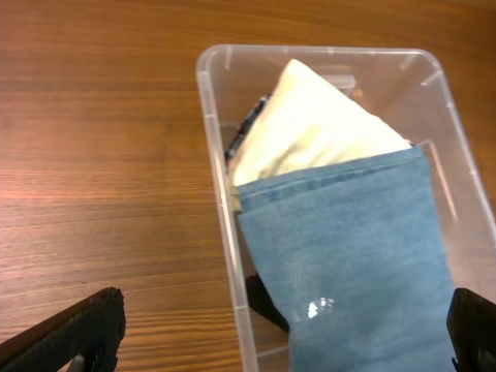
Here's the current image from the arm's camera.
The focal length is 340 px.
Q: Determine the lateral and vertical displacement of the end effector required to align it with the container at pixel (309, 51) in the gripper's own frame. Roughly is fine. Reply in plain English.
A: You'd move 2 centimeters to the right and 5 centimeters up.
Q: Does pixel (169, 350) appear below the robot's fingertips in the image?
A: Yes.
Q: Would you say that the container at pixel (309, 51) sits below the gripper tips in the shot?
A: No.
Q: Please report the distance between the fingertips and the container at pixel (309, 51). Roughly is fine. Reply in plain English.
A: The gap is 30 centimeters.
